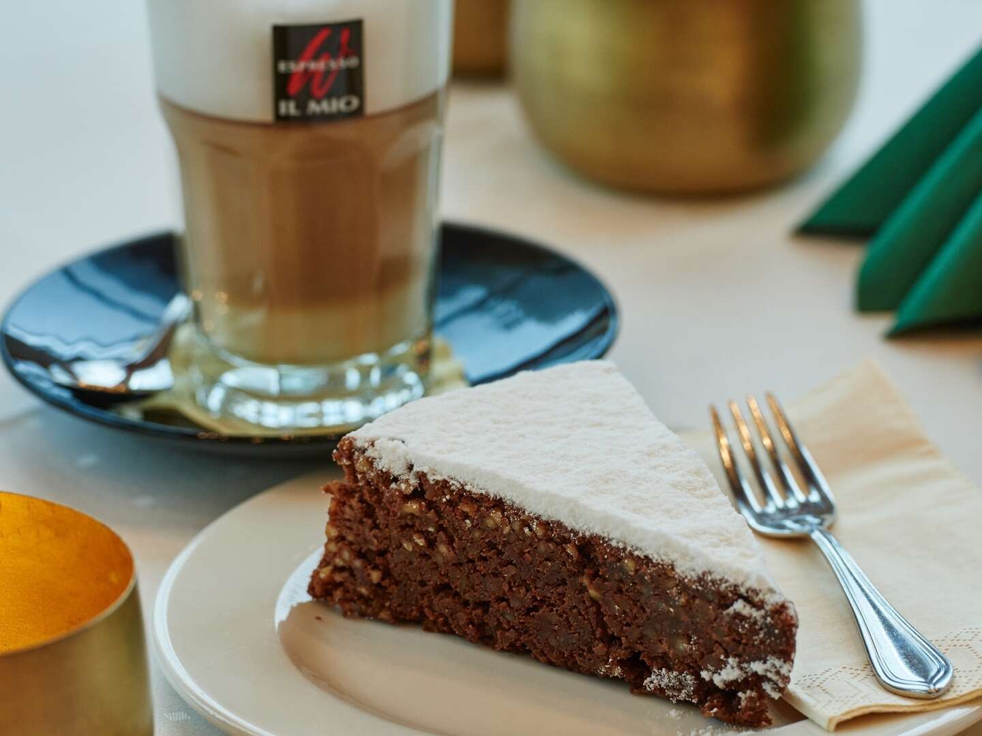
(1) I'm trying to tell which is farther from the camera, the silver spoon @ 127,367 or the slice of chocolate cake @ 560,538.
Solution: The silver spoon is the farther one.
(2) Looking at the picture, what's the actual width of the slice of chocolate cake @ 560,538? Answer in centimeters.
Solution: Just about 6.7 cm.
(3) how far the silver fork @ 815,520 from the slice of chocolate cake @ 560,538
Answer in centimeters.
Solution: Somewhere around 7.3 cm.
